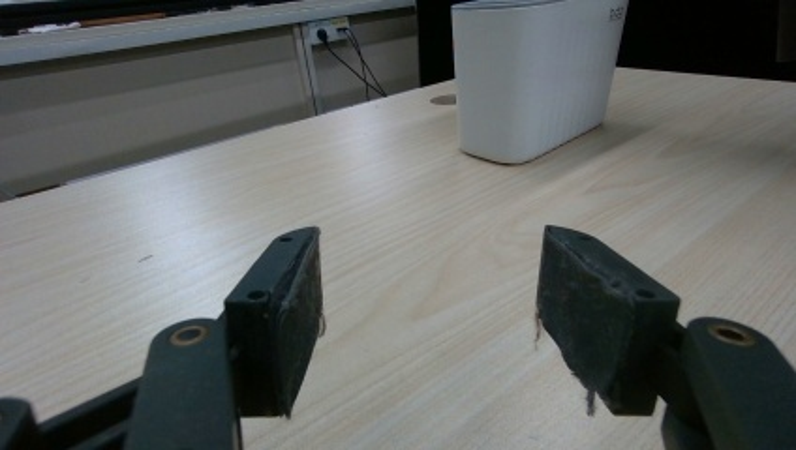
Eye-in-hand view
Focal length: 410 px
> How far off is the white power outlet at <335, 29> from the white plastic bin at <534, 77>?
148.6 centimeters
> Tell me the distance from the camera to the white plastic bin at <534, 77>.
27.9 centimeters
